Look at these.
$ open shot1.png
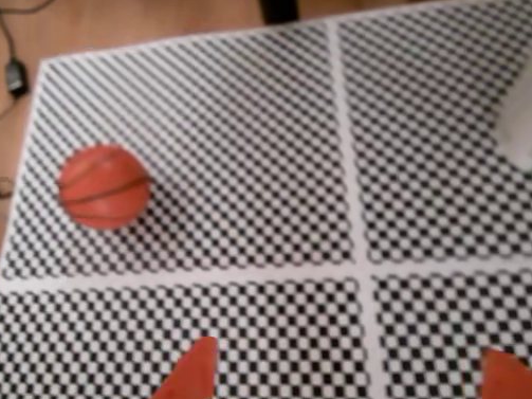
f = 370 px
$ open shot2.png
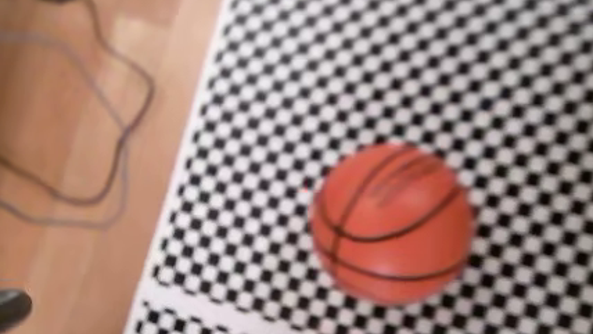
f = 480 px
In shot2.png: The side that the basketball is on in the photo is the right.
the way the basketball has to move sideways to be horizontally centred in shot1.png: right.
